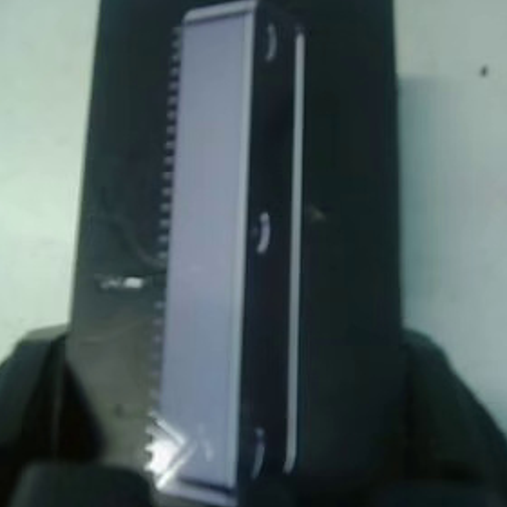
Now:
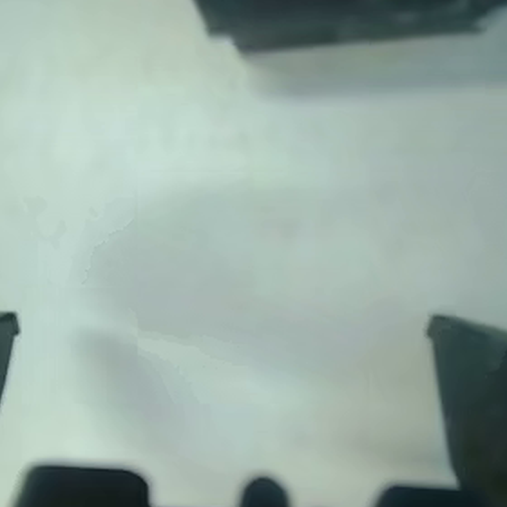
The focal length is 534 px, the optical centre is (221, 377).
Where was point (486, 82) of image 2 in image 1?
out of view
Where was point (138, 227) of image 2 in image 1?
out of view
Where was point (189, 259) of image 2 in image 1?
out of view
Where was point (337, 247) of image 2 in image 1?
out of view
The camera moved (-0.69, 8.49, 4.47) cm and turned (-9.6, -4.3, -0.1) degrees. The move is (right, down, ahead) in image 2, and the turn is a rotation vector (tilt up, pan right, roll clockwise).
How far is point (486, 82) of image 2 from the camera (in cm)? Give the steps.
Same point in image 1: out of view, so can't triangulate
Estimated depth ≈ 10.9 cm
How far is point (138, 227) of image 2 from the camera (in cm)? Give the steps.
Same point in image 1: out of view, so can't triangulate
Estimated depth ≈ 12.9 cm
